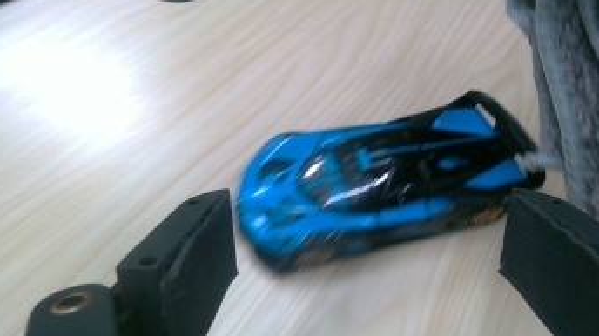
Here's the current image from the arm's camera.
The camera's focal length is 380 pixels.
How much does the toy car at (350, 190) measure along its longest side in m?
0.150 m

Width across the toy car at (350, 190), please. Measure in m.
0.060 m

